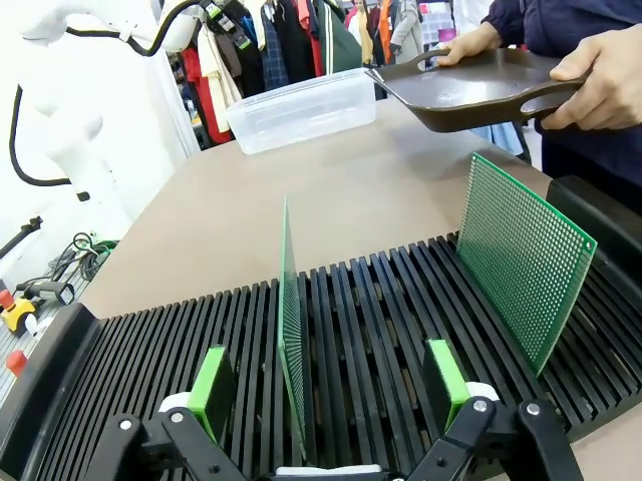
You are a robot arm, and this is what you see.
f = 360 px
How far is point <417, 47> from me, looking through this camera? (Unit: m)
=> 2.756 meters.
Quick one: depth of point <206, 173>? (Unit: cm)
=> 71.0 centimeters.
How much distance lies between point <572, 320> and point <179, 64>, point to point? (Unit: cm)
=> 244.6 centimeters.
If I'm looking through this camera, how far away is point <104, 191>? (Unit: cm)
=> 79.7 centimeters.
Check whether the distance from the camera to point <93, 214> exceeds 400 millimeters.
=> Yes.
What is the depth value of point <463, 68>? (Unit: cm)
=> 52.6 centimeters.
